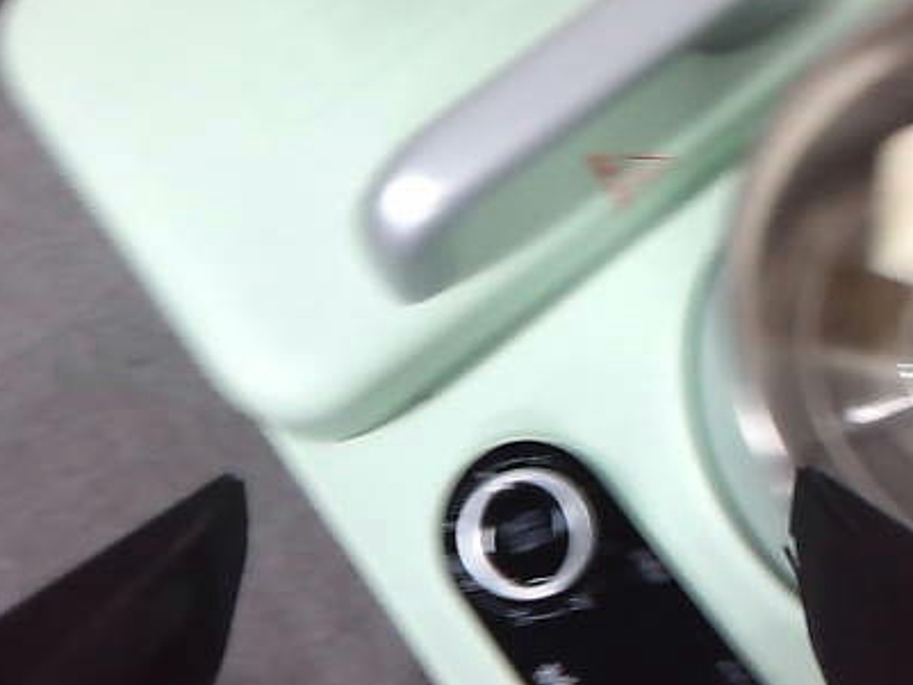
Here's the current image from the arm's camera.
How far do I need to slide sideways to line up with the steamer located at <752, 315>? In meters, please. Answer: 0.05 right
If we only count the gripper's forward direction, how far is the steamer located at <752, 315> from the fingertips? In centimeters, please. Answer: 9
